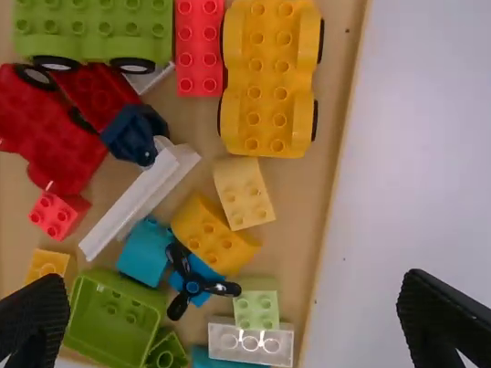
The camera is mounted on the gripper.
Input: From the jaws, how far left or right is the yellow curved brick @ (x=212, y=236)? Use a full sentence.
Output: The off-center distance of the yellow curved brick @ (x=212, y=236) from the gripper centerline is 1.4 cm to the left.
Input: Left or right: which way must the jaws travel to line up with the wooden tray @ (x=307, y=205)? Use a full sentence.
Output: Relative to the end effector, the wooden tray falls on the right.
Input: Give me the side offset to the pale yellow brick @ (x=243, y=194), measured from the fingertips. Use a full sentence.
Output: The side offset from the fingertips to the pale yellow brick @ (x=243, y=194) works out to 0.7 cm to the right.
